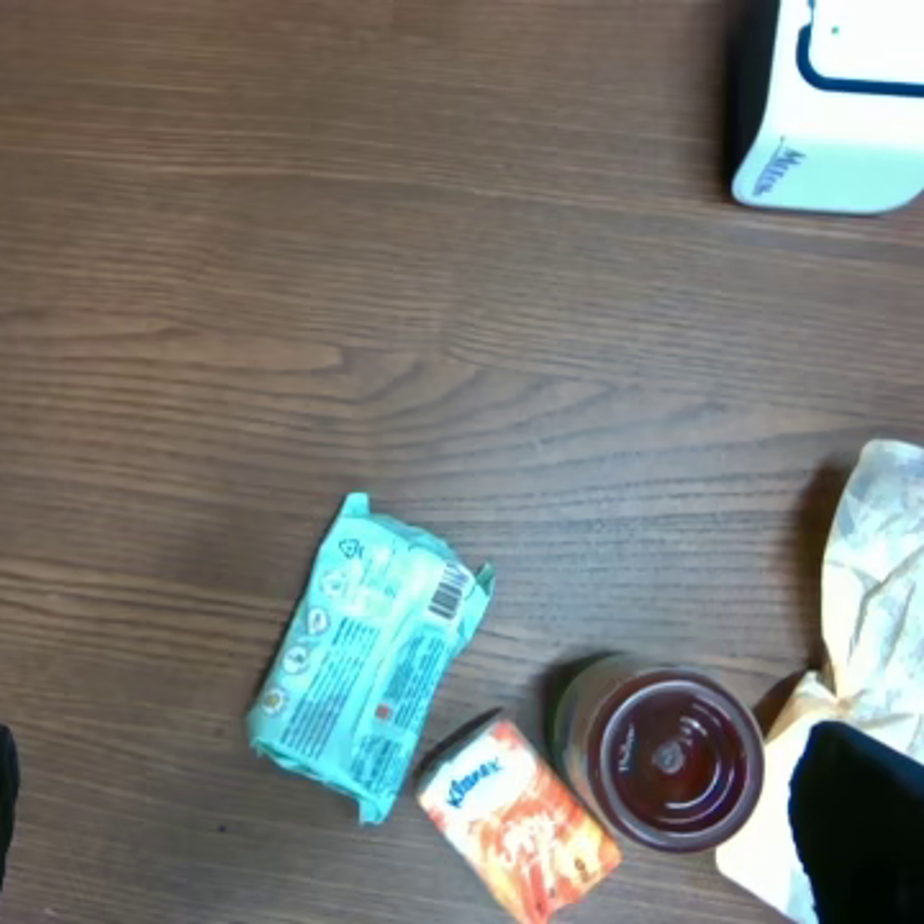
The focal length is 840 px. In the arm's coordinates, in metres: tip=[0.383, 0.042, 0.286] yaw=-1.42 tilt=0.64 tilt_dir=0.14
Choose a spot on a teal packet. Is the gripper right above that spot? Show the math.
Teal packet: pixel (388, 612)
Going straight down, the gripper lands at: (387, 656)
Offset right in the image ≈ 0.001 m
Offset up in the image ≈ 0.019 m
Image right, in the arm's axes = (cos(yaw), sin(yaw)) = (cos(-1.42), sin(-1.42)) = (0.150, -0.989)
Image up, in the arm's axes = (-sin(yaw), cos(yaw)) = (0.989, 0.150)
Move = offset right × image right + offset up × image up = 0.001 × (0.150, -0.989) + 0.019 × (0.989, 0.150) = (0.019, 0.002) m
Goal = tip + move = (0.383, 0.042) + (0.019, 0.002) = (0.402, 0.044) m
Length of the move = √(0.019² + 0.002²) = 0.019 m
Lined up (within 0.02 m)? 0.019 < 0.02, so yes
